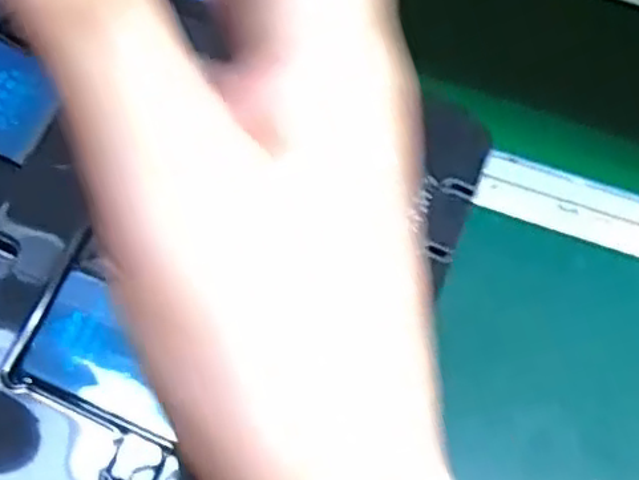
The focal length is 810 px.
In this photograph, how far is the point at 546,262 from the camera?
57.1 cm

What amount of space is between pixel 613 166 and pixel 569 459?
0.222 metres

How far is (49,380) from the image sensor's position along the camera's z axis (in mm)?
278

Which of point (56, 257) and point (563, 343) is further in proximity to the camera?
point (563, 343)

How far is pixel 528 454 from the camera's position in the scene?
0.548 metres

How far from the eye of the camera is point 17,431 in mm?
268

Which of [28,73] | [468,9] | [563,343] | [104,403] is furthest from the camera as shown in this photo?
[468,9]

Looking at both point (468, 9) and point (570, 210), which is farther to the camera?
point (468, 9)

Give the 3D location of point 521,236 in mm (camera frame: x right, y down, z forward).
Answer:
(133, -2, 574)

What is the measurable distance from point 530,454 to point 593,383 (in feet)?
0.205

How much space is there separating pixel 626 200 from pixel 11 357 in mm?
468

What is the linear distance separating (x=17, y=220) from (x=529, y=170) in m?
0.406

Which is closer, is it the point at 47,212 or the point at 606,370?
the point at 47,212

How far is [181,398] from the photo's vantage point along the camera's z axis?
125 millimetres

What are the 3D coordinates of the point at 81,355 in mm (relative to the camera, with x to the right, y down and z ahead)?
(-86, 42, 284)

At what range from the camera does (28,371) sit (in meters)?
0.278

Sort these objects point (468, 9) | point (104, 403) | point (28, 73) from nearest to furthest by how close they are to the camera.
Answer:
point (104, 403) → point (28, 73) → point (468, 9)

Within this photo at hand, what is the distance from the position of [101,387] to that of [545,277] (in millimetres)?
366

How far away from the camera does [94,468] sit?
270 mm

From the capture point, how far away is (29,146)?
11.98 inches

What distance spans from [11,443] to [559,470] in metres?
0.391

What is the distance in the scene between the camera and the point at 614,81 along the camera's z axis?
2.495 feet

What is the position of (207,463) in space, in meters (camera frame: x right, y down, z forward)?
(-0.018, 0.036, 0.128)
